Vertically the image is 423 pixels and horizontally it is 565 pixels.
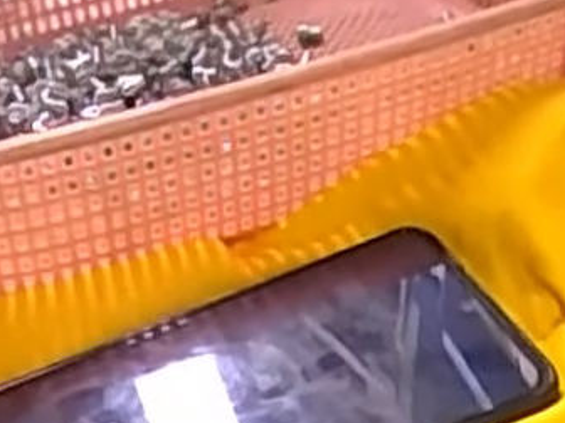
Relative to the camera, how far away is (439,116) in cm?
39.6

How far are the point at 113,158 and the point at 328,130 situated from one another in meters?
0.071

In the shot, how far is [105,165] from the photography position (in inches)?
14.01

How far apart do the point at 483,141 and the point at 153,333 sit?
117mm

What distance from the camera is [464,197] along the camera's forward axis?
37.7 centimetres

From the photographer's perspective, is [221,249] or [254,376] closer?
[254,376]

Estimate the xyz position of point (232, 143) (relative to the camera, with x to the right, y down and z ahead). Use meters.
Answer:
(-0.015, -0.021, 0.374)

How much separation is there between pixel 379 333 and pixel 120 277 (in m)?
0.087

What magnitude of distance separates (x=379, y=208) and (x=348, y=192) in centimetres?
1.2

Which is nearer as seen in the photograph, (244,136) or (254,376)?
(254,376)

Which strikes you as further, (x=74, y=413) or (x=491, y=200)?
(x=491, y=200)

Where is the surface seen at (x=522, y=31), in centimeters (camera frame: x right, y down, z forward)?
(7.5, -5.7, 39.2)

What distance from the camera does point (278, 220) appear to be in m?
0.403

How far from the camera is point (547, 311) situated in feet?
1.189

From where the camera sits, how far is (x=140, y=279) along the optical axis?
38.6 centimetres

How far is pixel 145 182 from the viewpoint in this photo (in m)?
0.370

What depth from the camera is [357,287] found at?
1.189ft

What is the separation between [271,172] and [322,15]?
0.169 m

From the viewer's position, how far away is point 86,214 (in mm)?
370

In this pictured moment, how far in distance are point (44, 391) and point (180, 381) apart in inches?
3.63

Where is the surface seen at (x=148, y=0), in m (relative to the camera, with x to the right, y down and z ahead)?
(-0.061, -0.096, 0.554)
